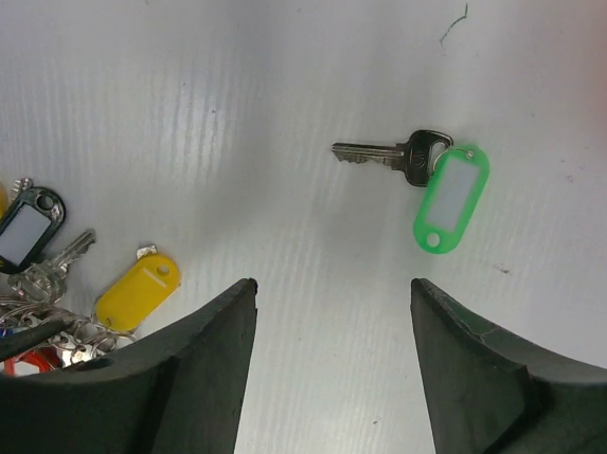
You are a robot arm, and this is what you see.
> Suppose I flip the picture like a mirror. Where does the stamped key at <408, 158> land relative to the yellow tag at <123, 307>: right or left?
left
> Which way should the wrist camera pan, left or right, to bring the yellow tag at <123, 307> to the middle of the image?
left
> Scanning the photo from top to bottom, do you reach the stamped key at <408, 158> before the yellow tag at <123, 307>?
yes
